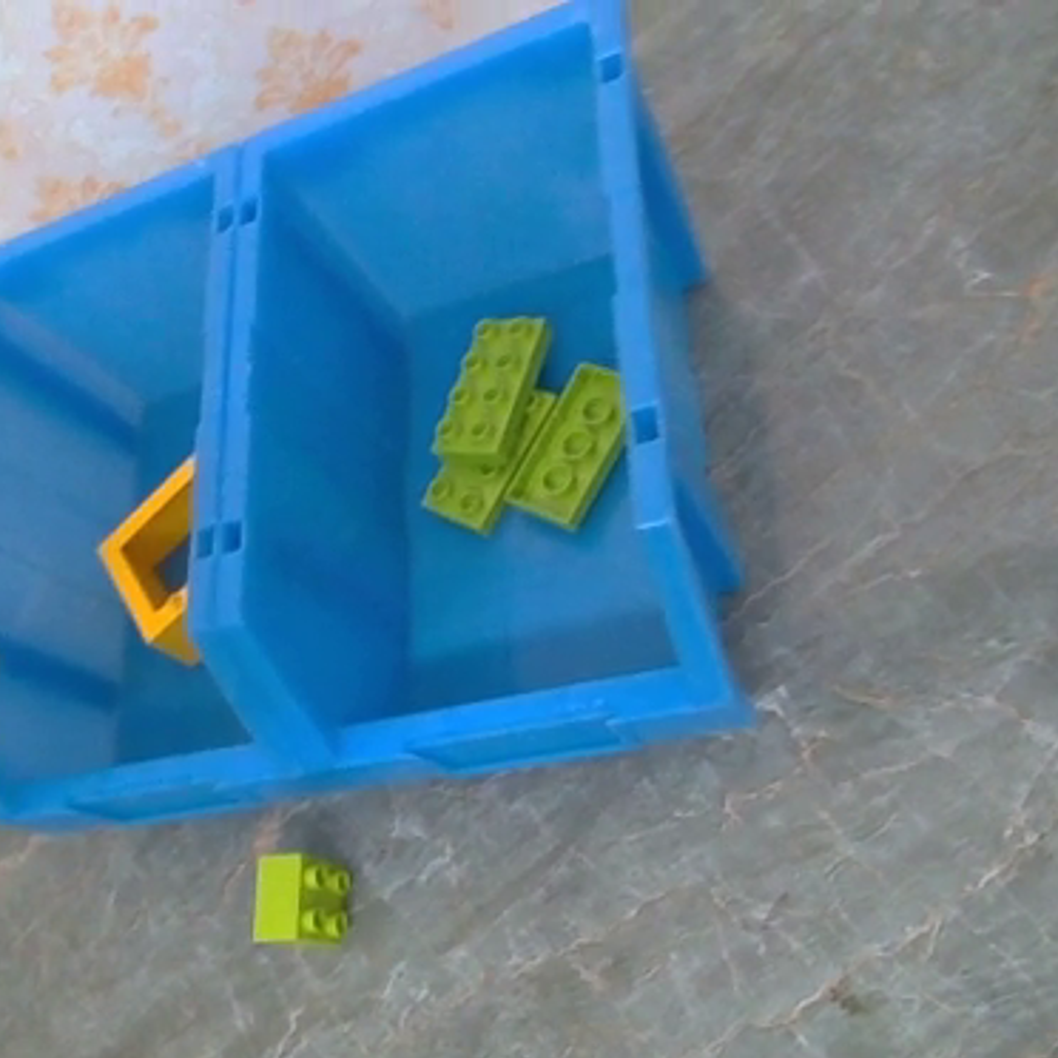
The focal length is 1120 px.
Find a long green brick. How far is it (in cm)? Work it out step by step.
Position in the image: (499, 371)
Opposite edges: (467, 465), (515, 319)
Size in the image = √((515 − 467)² + (465 − 319)²) = 154 px
True size ≈ 6.4 cm
Depth = focal length × true size / size in the image = 1120 × 6.4 / 154 = 46.5 cm
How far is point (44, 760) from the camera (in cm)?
47.0
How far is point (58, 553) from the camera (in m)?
0.501
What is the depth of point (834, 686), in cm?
38.2
